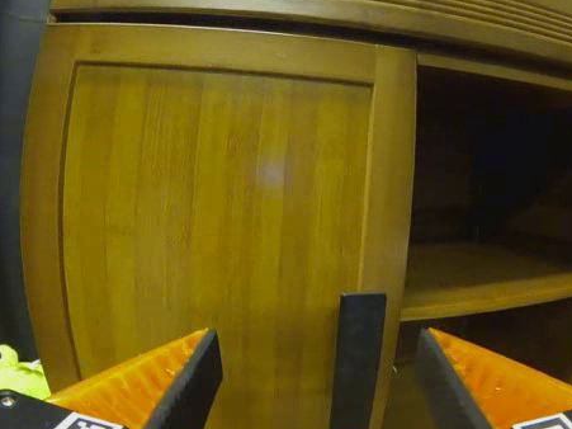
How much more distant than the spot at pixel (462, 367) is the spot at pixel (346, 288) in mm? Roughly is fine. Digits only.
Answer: 146
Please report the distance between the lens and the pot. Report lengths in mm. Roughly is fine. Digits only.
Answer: not in this picture
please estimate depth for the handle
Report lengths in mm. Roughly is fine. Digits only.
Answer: 252
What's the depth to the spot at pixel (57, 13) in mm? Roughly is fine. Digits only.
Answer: 222
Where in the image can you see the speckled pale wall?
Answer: no speckled pale wall in view
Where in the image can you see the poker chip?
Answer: not in frame
